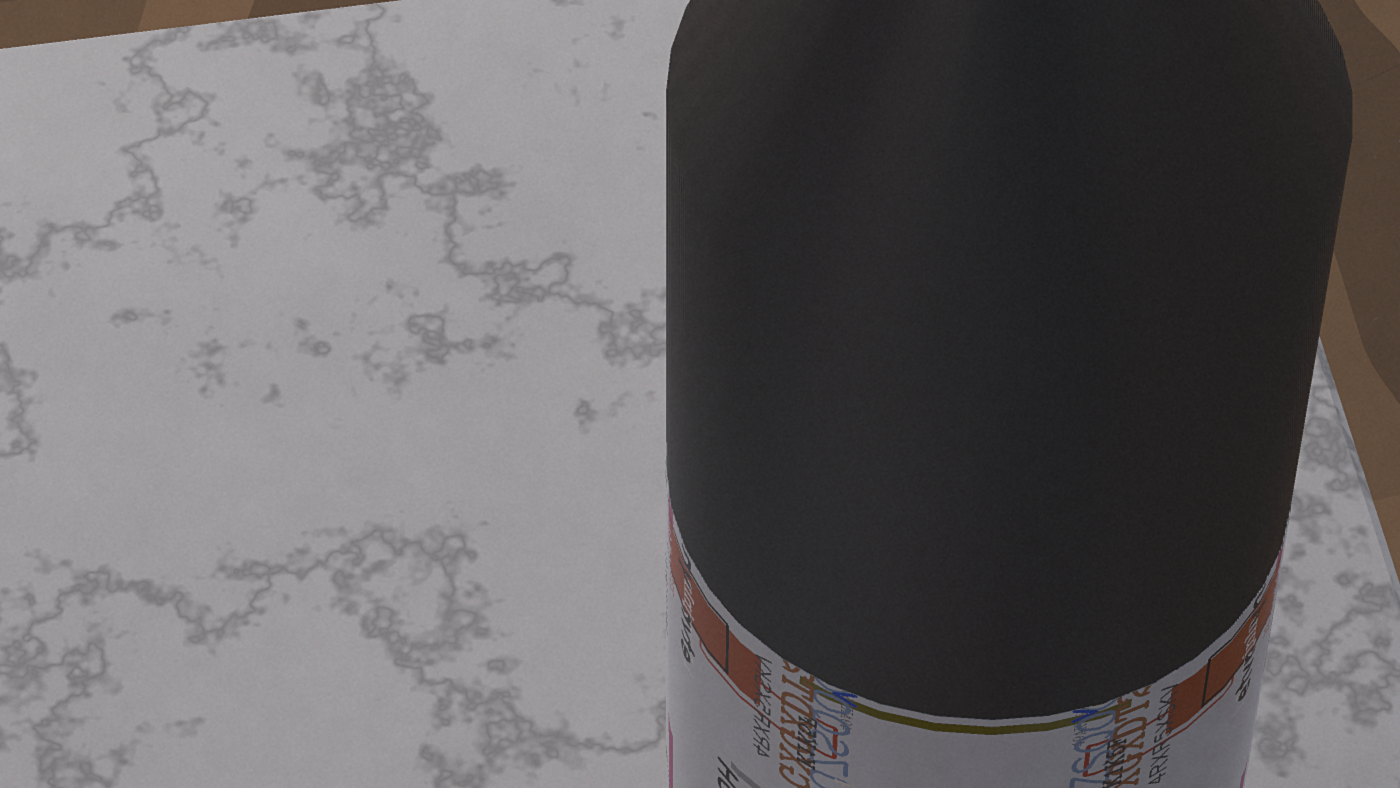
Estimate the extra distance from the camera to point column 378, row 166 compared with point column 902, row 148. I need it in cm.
33.5 centimetres
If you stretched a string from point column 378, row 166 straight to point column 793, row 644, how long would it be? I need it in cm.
28.5 centimetres
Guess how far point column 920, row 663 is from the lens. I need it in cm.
64.2 centimetres
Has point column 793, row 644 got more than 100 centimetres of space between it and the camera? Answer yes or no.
no
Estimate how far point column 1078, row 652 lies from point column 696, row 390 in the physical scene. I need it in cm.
6.2 centimetres
